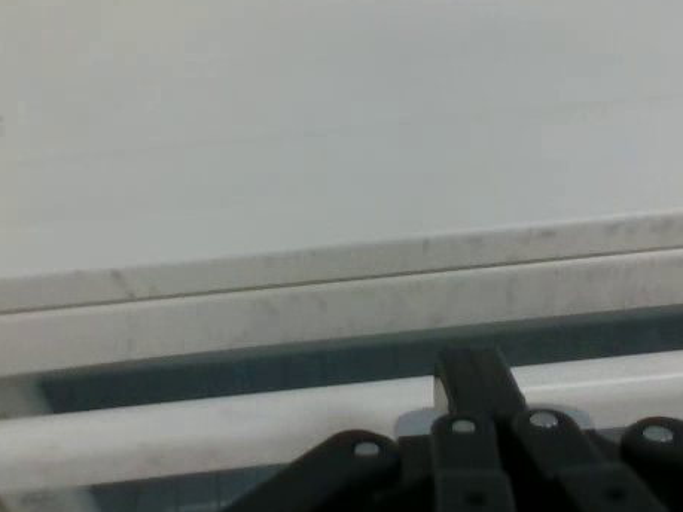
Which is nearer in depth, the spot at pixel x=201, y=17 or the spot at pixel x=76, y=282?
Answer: the spot at pixel x=76, y=282
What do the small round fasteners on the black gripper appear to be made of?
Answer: The small round fasteners appear to be made of metal.
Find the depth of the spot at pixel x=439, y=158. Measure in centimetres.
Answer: about 30.7 cm
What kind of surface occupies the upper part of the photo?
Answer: A plain, smooth, whitish surface occupies the upper part of the photo.
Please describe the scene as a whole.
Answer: A black gripper with round silver-coloured fasteners reaches in from the bottom of the view and is positioned at a long, pale, horizontal bar. Above the bar are a dark gap and the scuffed, pale edge of a large, flat, whitish panel or surface. The image is somewhat blurry, and the colours are mostly white, grey and black.
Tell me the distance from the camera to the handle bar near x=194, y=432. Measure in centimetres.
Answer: about 25.9 cm
